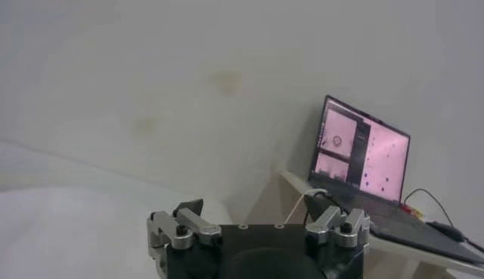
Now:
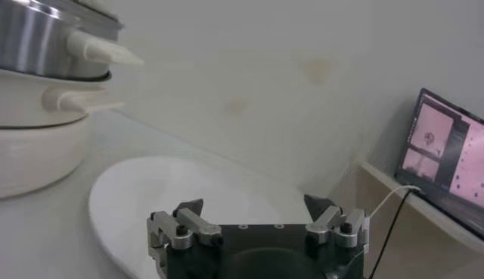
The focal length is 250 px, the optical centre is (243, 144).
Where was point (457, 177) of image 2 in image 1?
[365, 174]
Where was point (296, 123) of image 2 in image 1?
[211, 137]
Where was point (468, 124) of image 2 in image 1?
[369, 125]
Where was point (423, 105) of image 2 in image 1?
[329, 110]
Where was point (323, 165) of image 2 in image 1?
[245, 176]
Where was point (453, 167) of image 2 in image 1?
[361, 166]
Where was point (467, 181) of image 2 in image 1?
[374, 178]
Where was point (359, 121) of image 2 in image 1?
[274, 130]
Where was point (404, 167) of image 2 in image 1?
[317, 170]
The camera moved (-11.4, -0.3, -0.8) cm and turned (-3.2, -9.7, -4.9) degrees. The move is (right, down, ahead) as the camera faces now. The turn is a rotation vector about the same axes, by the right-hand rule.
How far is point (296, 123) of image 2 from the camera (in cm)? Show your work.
Match in image 1: (211, 137)
Lens distortion: small
Without the rotation = (211, 137) rotated by (3.2, 9.7, 4.9) degrees = (255, 122)
Shift in x = 255 - 296 = -41 px
Pixels from centre = 255 - 243 = 12 px
Depth = (focal length * move right - pixels from centre * move ahead) / shift = (250 * (-11.4) - 12 * (-0.8)) / (-41) = (-2850 - (-9.6)) / (-41) = -2840.4 / (-41) = 69.3 cm
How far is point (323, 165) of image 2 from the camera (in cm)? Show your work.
Match in image 1: (245, 176)
Lens distortion: small
Without the rotation = (245, 176) rotated by (3.2, 9.7, 4.9) degrees = (285, 164)
Shift in x = 285 - 323 = -38 px
Pixels from centre = 285 - 243 = 42 px
Depth = (focal length * move right - pixels from centre * move ahead) / shift = (250 * (-11.4) - 42 * (-0.8)) / (-38) = (-2850 - (-33.6)) / (-38) = -2816.4 / (-38) = 74.1 cm
